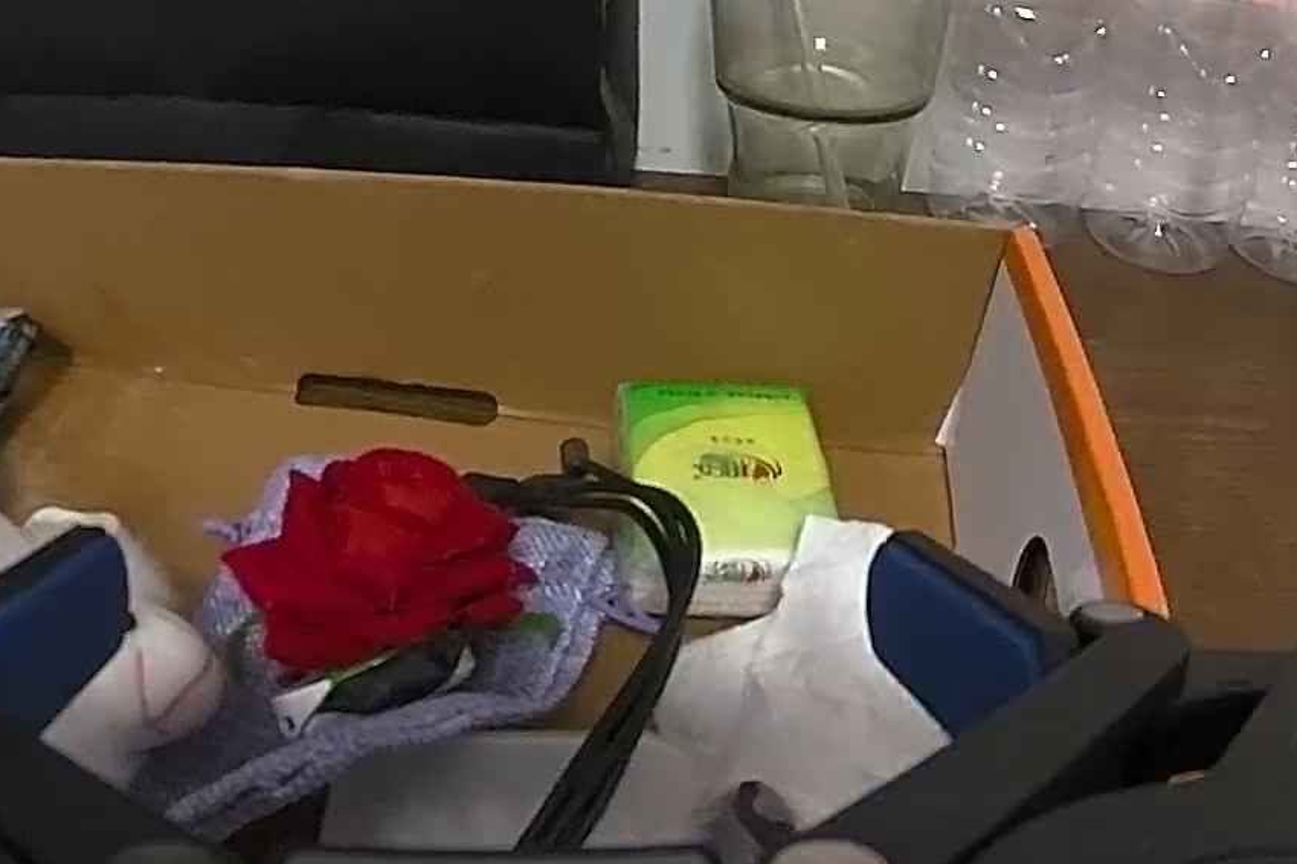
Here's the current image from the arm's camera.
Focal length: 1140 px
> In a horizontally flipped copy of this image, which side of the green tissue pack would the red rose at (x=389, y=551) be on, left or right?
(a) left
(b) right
b
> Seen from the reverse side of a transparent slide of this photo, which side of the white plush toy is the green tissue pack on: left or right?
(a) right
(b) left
b
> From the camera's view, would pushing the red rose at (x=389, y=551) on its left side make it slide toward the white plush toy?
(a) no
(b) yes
a
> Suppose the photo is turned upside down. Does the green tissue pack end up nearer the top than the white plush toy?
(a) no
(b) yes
a
